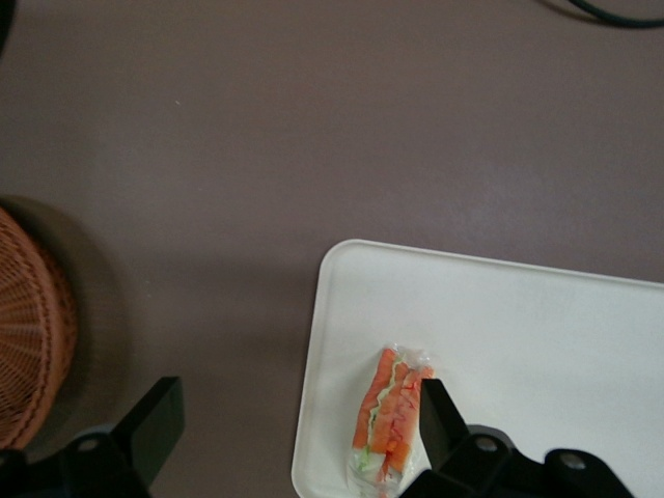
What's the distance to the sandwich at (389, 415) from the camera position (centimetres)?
Estimated at 34.6 centimetres.

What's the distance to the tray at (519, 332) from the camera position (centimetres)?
Roughly 36.8 centimetres.

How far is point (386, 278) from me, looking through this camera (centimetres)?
I'd estimate 38.0 centimetres.

